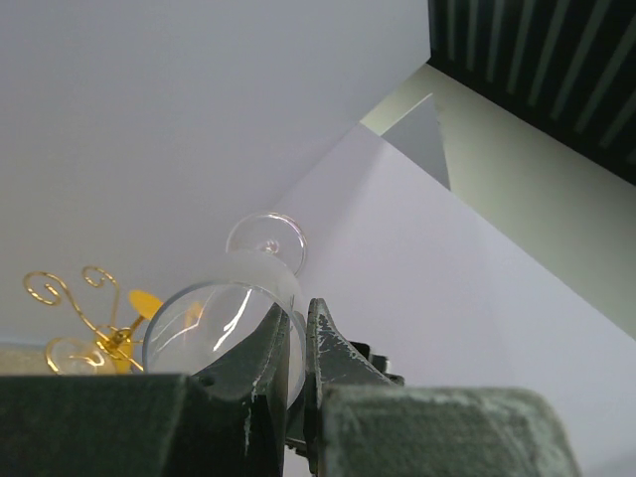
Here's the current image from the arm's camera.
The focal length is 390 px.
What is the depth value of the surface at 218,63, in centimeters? 70.1
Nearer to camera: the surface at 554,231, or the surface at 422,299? surface at 422,299
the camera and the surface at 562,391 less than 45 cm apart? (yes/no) no
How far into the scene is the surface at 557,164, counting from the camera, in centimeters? 216.2
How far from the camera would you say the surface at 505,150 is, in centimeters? 225.4
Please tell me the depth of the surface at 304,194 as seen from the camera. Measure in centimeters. 106.9
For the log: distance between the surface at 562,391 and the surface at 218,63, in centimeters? 94.2
